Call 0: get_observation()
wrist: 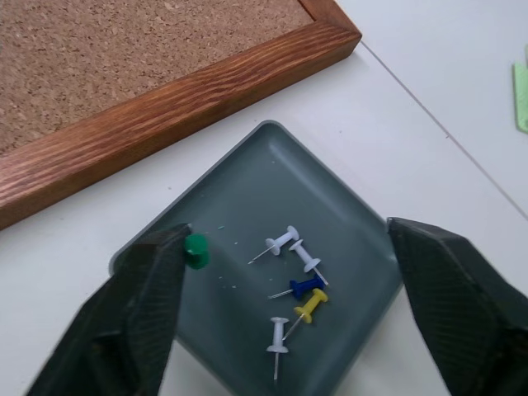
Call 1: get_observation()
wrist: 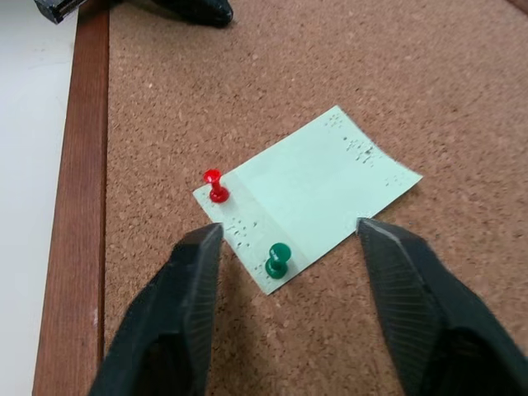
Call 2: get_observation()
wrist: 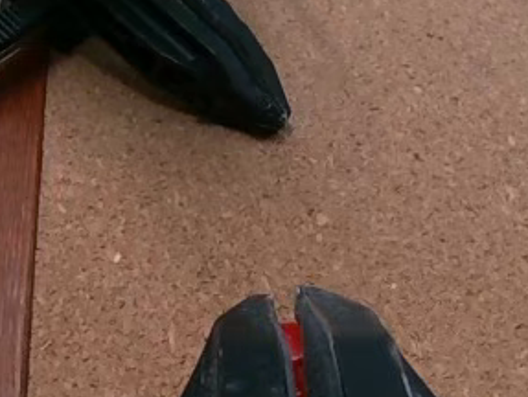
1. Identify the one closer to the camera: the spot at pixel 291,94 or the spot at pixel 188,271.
spot at pixel 188,271
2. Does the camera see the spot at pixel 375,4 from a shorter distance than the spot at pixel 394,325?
no
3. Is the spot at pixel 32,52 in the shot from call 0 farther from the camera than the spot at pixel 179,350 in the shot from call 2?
no
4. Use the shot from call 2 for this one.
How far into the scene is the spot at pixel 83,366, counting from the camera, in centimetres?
16.3
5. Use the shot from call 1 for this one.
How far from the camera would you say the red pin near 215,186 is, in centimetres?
12.2
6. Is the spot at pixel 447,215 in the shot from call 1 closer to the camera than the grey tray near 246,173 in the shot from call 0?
yes
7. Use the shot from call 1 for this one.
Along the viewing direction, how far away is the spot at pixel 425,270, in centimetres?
7.5
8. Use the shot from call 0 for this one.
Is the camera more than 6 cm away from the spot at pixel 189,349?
yes
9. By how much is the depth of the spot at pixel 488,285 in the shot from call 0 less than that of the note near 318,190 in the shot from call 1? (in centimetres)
6.6
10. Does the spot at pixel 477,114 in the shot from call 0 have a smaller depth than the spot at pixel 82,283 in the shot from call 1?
no
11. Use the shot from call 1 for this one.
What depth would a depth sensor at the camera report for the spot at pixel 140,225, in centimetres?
12.1
